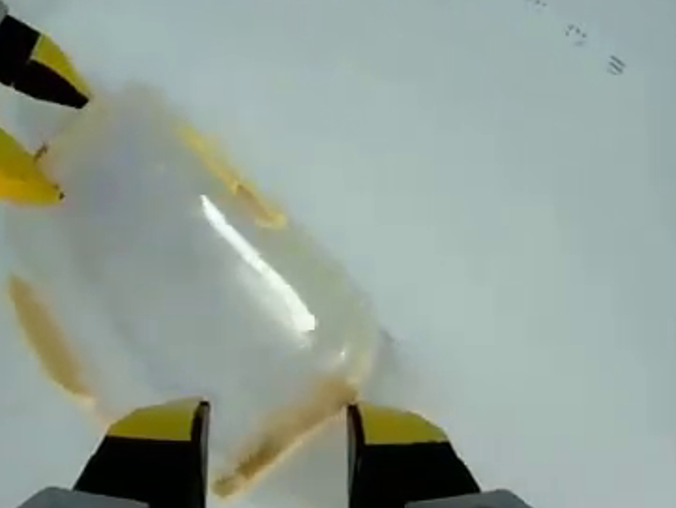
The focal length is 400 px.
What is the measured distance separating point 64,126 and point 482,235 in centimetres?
30.6

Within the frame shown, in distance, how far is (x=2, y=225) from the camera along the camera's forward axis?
22.5 cm

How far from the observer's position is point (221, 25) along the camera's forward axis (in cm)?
26.0

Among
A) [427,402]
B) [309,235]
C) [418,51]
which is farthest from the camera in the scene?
[418,51]

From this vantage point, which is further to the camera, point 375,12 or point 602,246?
point 375,12

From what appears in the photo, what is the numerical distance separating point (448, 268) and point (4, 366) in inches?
11.76

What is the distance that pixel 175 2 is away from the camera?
272 mm

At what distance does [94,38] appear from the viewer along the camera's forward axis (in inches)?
10.55

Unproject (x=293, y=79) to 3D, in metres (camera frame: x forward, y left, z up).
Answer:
(0.243, 0.027, 0.115)

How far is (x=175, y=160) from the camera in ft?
0.754

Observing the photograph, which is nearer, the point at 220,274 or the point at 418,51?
the point at 220,274

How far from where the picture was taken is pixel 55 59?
0.136m

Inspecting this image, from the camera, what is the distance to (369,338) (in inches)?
7.95

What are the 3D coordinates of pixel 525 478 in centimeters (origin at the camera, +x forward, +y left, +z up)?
(18.0, -11.1, -12.5)

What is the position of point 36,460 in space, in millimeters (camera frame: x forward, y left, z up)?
(182, 192, -145)

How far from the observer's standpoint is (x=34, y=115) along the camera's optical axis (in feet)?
0.819

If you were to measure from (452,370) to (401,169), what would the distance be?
0.375 feet

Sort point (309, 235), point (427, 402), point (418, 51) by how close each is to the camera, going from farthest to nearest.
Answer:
1. point (418, 51)
2. point (309, 235)
3. point (427, 402)

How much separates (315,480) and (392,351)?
0.079m

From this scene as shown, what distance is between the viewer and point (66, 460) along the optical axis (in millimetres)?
183

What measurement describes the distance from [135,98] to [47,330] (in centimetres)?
17.7

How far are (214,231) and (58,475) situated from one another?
195mm
